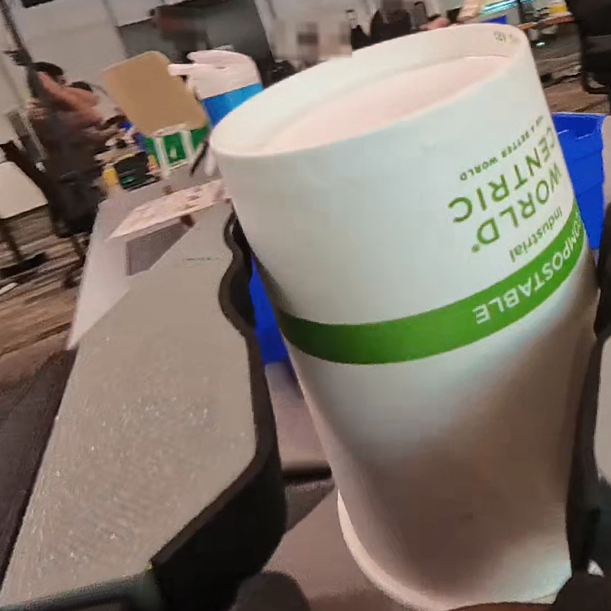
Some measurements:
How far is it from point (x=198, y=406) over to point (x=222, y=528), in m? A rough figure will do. 0.02 m
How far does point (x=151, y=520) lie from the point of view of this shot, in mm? 72 mm
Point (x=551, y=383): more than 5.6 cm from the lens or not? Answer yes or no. yes
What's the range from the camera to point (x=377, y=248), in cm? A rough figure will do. 10 cm
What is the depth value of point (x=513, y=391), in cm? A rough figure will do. 11 cm
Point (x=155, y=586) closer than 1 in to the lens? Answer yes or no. no
